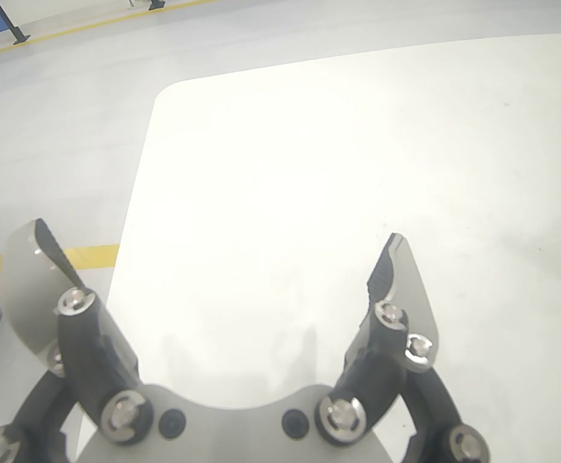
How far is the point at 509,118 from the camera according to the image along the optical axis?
407 mm

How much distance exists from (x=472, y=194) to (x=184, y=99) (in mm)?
441

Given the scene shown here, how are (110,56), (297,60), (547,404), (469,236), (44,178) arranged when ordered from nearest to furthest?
(547,404) < (469,236) < (44,178) < (297,60) < (110,56)

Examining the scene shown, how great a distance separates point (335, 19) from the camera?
6.552ft

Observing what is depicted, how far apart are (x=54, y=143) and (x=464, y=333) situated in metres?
2.029

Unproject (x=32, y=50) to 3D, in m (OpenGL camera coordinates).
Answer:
(-2.304, 1.703, -2.275)

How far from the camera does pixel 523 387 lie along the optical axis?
0.794ft

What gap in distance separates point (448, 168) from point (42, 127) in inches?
86.37

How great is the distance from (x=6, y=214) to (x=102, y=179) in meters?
0.526

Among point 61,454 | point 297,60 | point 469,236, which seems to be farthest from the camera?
point 297,60

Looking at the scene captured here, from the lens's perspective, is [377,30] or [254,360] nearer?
[254,360]

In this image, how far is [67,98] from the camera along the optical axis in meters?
1.757

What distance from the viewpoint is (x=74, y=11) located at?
2.400 meters

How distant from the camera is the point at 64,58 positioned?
2.096 metres

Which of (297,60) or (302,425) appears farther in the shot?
(297,60)

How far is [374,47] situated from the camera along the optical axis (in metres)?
1.760

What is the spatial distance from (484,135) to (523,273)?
7.60 inches

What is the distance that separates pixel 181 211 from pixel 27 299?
278mm

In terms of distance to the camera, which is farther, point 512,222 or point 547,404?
point 512,222

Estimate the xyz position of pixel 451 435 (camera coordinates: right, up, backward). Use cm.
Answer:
(4.0, -4.8, -7.2)

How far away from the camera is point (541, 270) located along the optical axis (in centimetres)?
29.3

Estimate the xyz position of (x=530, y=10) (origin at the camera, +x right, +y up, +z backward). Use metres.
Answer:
(1.653, 1.443, -1.892)

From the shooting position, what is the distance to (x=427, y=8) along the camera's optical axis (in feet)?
6.489
